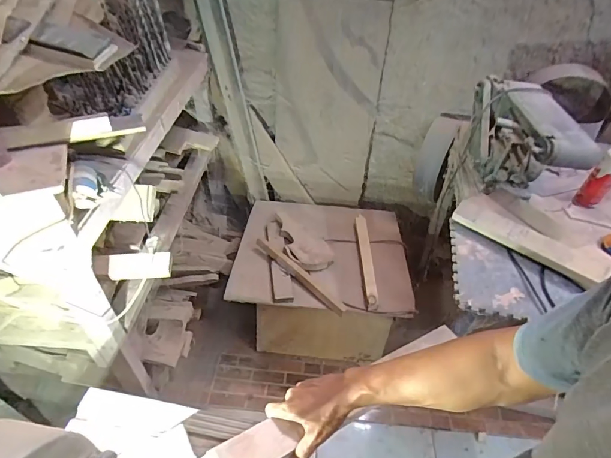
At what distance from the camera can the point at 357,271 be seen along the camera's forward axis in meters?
1.35

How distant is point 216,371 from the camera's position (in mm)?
1411

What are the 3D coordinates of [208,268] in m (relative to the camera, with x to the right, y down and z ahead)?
(-0.352, 0.143, 1.385)

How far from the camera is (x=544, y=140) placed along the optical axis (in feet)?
2.93

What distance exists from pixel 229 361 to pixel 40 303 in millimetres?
718

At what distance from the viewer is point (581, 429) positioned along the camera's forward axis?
10.15 inches

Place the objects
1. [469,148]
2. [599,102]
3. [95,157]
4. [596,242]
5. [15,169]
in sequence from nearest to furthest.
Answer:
1. [15,169]
2. [95,157]
3. [596,242]
4. [469,148]
5. [599,102]

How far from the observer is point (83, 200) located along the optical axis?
26.67 inches

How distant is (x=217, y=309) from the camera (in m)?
1.55

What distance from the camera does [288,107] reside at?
1.48 m

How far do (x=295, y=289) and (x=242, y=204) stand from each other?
0.70 metres

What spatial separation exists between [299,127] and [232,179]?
399 millimetres

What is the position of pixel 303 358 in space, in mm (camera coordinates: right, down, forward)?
(-7, 498, 1460)

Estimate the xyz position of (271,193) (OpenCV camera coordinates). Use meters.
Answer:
(-0.148, -0.155, 1.685)

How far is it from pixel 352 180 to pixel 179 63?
84.1 centimetres

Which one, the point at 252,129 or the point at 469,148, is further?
the point at 252,129

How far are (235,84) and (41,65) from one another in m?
0.82

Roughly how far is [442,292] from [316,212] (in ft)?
2.11

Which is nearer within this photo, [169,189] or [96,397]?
[96,397]

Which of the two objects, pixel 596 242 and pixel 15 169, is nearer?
pixel 15 169

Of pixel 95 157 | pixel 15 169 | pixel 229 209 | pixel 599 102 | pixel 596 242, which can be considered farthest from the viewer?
pixel 229 209

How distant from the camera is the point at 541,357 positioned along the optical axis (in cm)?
37.9

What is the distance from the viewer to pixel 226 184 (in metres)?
1.72
